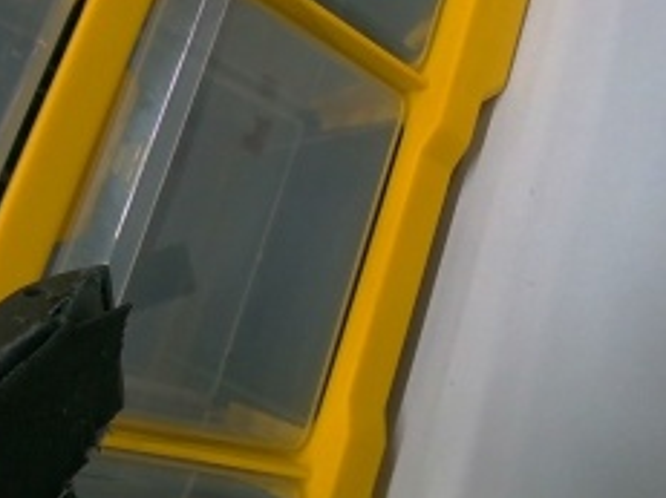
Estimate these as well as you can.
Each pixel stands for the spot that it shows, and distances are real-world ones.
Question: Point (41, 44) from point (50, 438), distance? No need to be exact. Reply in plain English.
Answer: The segment joining point (41, 44) and point (50, 438) has a length of 10 centimetres.

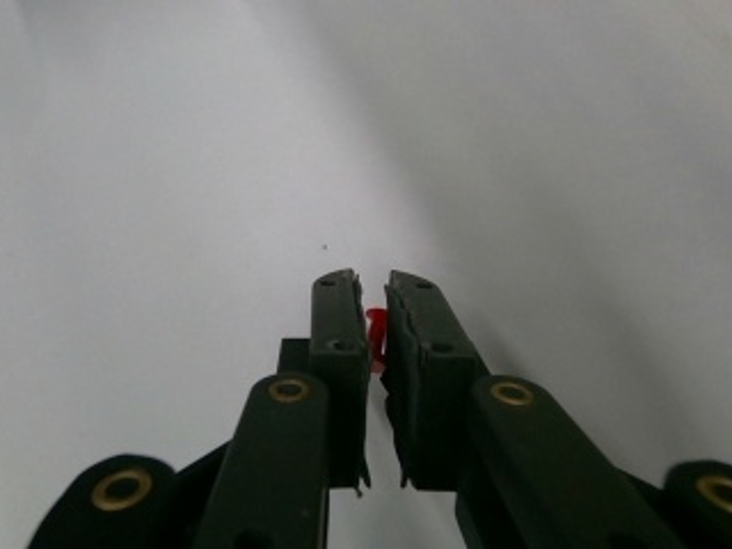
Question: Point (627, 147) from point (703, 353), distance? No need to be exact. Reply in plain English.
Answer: The segment joining point (627, 147) and point (703, 353) has a length of 6 centimetres.

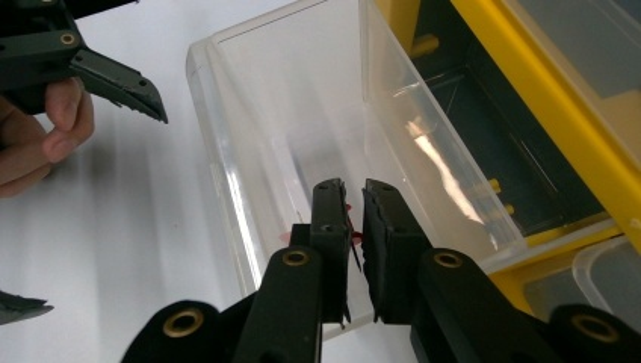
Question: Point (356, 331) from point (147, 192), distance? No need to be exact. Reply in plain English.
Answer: The segment joining point (356, 331) and point (147, 192) has a length of 16 centimetres.

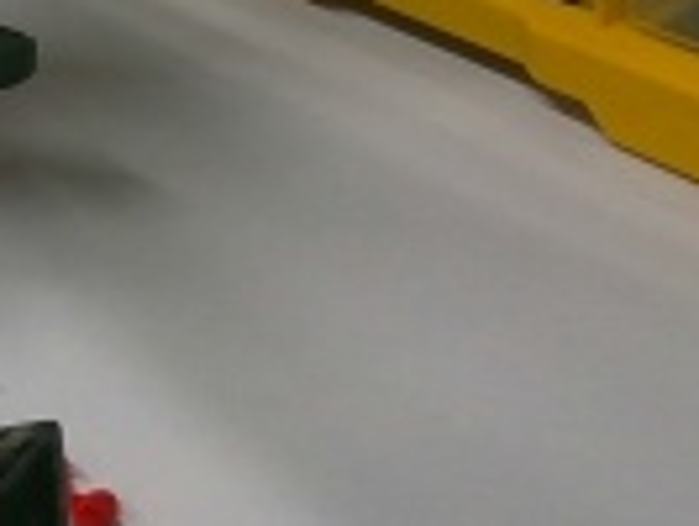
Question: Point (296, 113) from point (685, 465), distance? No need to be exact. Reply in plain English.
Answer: The segment joining point (296, 113) and point (685, 465) has a length of 16 centimetres.

